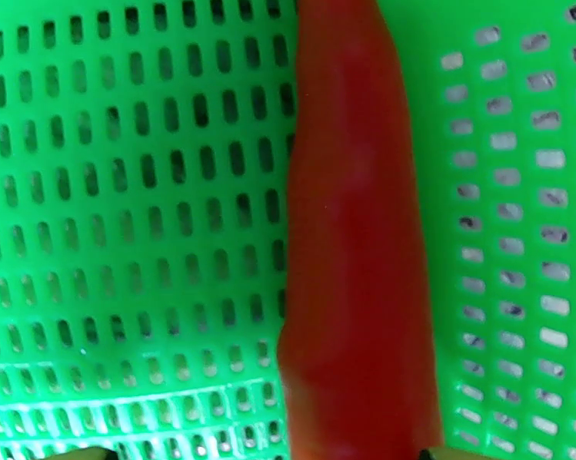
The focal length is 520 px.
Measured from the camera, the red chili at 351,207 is 10cm away.
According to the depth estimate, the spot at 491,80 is 10cm from the camera.
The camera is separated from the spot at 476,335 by 12cm.
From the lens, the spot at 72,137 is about 11cm away.
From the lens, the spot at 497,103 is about 10cm away.
